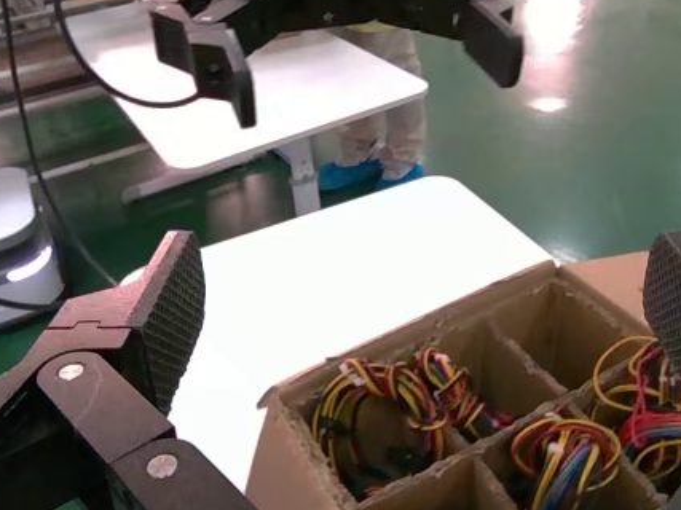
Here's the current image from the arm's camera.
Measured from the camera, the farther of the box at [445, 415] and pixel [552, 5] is pixel [552, 5].
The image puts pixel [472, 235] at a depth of 101.2cm.
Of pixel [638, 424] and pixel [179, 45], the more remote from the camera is pixel [638, 424].
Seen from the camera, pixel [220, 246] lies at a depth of 103.7cm.
